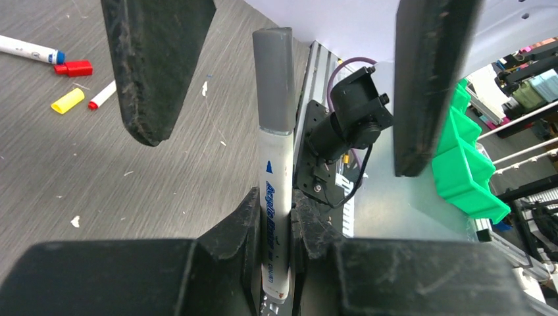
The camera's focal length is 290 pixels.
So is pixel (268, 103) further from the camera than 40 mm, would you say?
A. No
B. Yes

B. Yes

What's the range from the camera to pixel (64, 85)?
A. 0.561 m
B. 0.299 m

B. 0.299 m

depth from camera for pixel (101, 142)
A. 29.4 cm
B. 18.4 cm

A. 29.4 cm

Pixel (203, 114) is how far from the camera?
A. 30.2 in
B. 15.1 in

B. 15.1 in

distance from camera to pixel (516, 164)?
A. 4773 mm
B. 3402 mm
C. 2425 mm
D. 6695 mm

B. 3402 mm

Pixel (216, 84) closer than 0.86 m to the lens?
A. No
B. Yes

B. Yes

